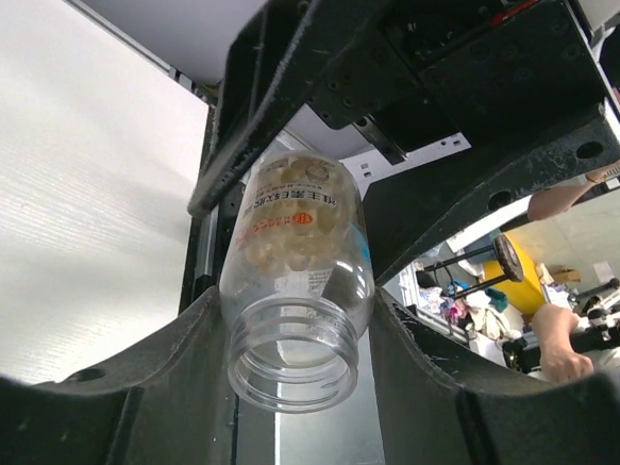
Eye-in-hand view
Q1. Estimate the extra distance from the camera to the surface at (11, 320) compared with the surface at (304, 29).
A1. 8.5 in

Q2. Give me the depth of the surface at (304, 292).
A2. 4.6 in

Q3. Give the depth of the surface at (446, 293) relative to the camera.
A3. 108.8 in

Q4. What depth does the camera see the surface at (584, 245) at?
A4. 160.1 in

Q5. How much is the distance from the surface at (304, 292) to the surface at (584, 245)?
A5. 188.4 in

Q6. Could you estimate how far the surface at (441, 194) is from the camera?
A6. 6.4 in

